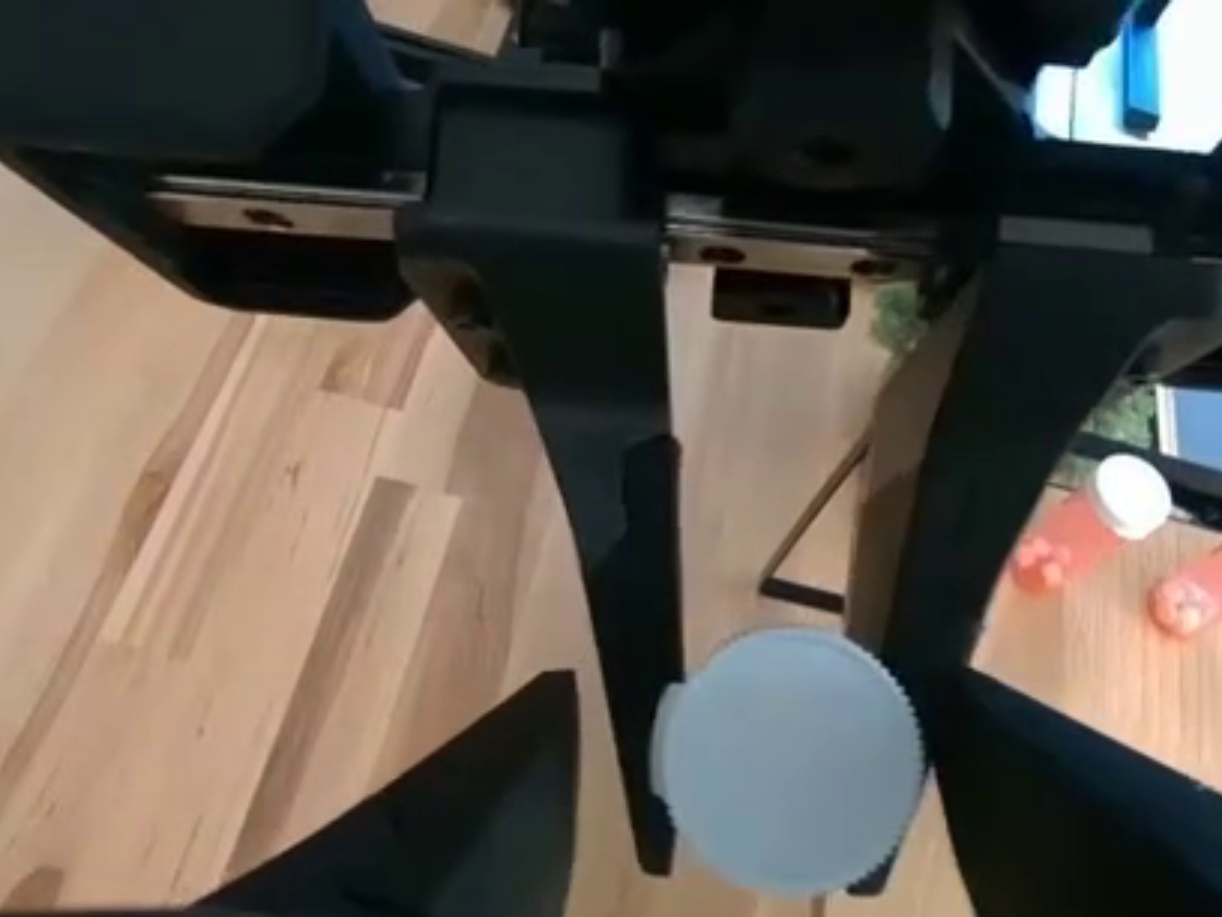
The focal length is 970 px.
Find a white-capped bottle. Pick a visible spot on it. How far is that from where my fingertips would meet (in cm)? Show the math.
Where the fingertips would meet: at (773, 705), depth ≈ 10.9 cm
White-capped bottle: at (789, 762), depth ≈ 10.4 cm
Forward = object depth − fingertip depth = 10.4 − 10.9 = -0.5 cm
Right of the fingertips ≈ 0.1 cm
Down from the fingertips ≈ 0.5 cm
Distance = √(forward² + right² + down²) = √((-0.5)² + 0.1² + 0.5²) = 0.7 cm
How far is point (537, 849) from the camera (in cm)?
8.2
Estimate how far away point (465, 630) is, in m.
0.462
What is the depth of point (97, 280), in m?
0.500
